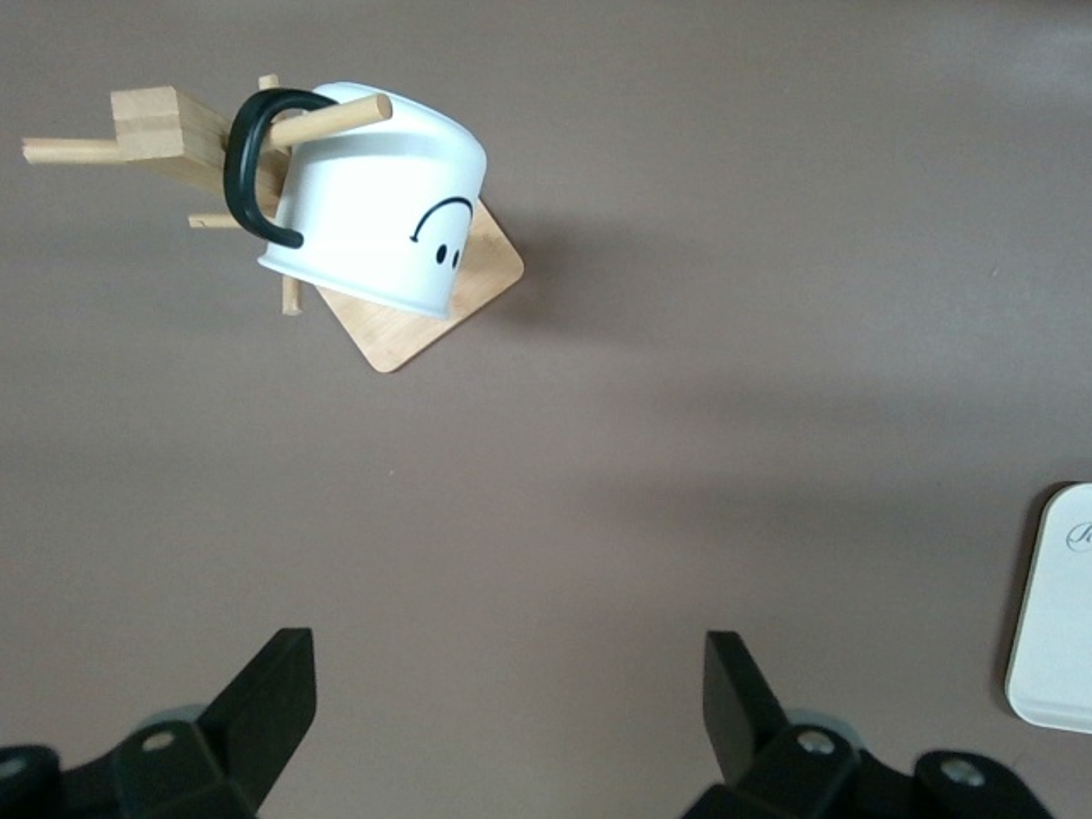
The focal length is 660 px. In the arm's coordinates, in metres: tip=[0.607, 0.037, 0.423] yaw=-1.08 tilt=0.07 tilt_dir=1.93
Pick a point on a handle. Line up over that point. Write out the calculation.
Handle: pixel (267, 103)
Spot straight below the gripper: (572, 448)
Error right in the picture ≈ -0.106 m
Error up in the picture ≈ 0.179 m
Picture right, in the arm's axes = (cos(yaw), sin(yaw)) = (cos(-1.08), sin(-1.08)) = (0.471, -0.882)
Picture up, in the arm's axes = (-sin(yaw), cos(yaw)) = (0.882, 0.471)
Move = error right × picture right + error up × picture up = -0.106 × (0.471, -0.882) + 0.179 × (0.882, 0.471) = (0.108, 0.178) m
Goal = tip + move = (0.607, 0.037) + (0.108, 0.178) = (0.715, 0.215) m
Length of the move = √(0.108² + 0.178²) = 0.208 m
Lined up before moving (within 0.02 m)? 0.208 ≥ 0.02, so no
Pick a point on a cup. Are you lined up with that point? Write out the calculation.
Cup: pixel (377, 197)
Spot straight below the gripper: (572, 448)
Error right in the picture ≈ -0.071 m
Error up in the picture ≈ 0.148 m
Picture right, in the arm's axes = (cos(yaw), sin(yaw)) = (cos(-1.08), sin(-1.08)) = (0.471, -0.882)
Picture up, in the arm's axes = (-sin(yaw), cos(yaw)) = (0.882, 0.471)
Move = error right × picture right + error up × picture up = -0.071 × (0.471, -0.882) + 0.148 × (0.882, 0.471) = (0.097, 0.132) m
Goal = tip + move = (0.607, 0.037) + (0.097, 0.132) = (0.704, 0.169) m
Length of the move = √(0.097² + 0.132²) = 0.164 m
Lined up (within 0.02 m)? 0.164 ≥ 0.02, so no
